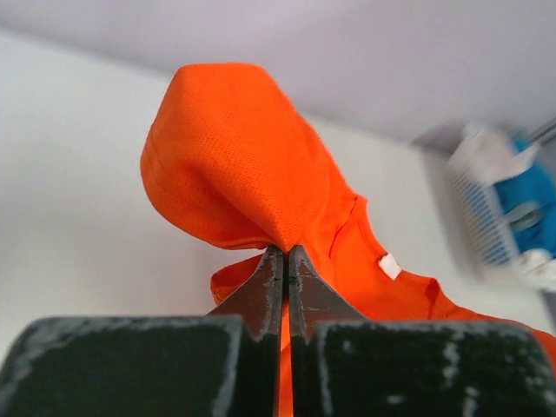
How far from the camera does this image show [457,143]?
83.8 centimetres

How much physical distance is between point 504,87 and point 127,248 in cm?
71.6

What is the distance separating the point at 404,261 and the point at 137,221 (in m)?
0.43

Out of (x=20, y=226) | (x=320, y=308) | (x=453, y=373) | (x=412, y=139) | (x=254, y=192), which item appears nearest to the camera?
(x=453, y=373)

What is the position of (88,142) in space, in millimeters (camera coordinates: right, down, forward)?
(-249, -87, 499)

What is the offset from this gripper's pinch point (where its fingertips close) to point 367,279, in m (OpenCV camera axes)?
(0.083, 0.050, 0.212)

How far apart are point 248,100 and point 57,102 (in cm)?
46.1

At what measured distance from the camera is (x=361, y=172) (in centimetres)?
69.2

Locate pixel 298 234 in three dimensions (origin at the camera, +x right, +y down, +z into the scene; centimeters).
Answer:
(0.8, 1.0, 14.0)

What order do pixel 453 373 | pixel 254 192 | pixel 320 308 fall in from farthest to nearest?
1. pixel 254 192
2. pixel 320 308
3. pixel 453 373

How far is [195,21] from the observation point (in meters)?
0.54

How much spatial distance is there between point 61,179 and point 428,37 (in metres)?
0.57

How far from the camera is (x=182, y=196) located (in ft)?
0.50

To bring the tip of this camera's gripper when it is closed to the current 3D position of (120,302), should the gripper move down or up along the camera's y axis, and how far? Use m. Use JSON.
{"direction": "down", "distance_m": 0.086}

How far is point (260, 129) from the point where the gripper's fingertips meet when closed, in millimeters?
52

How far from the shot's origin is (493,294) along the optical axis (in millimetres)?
681

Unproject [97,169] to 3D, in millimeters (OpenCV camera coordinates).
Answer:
(-231, -50, 487)

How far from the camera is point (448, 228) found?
718 millimetres

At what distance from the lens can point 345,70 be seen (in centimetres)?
63.2

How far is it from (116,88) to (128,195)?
7.13 inches

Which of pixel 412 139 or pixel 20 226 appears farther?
pixel 412 139

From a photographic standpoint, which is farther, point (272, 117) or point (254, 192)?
point (272, 117)

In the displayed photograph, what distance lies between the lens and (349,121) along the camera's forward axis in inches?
29.24

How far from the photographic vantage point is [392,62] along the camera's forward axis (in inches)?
24.57

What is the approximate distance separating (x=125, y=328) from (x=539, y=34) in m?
0.77

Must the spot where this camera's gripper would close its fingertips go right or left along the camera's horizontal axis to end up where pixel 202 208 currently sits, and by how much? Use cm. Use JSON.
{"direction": "left", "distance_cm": 3.5}

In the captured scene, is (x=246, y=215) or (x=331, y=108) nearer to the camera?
(x=246, y=215)
